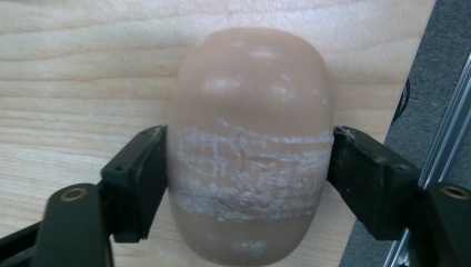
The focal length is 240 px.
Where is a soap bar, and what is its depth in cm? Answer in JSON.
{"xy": [250, 150], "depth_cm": 7.4}
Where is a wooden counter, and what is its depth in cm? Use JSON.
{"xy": [67, 67], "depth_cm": 9.4}
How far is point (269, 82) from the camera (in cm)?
7.1
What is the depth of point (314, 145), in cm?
7.6
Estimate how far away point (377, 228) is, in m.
0.069
